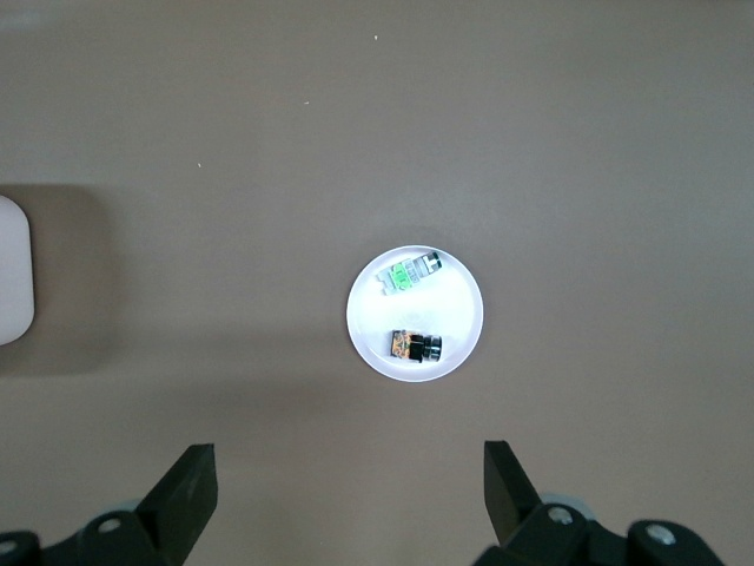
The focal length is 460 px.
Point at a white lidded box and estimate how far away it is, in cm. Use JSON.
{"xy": [13, 270], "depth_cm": 56.0}
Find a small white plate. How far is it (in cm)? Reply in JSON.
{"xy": [455, 314], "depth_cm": 62.9}
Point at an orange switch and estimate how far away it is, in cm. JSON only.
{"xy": [415, 347], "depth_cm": 60.7}
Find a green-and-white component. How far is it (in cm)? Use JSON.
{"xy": [410, 272], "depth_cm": 59.8}
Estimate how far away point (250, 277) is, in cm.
62.2
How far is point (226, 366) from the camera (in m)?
0.627
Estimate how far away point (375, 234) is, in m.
0.625
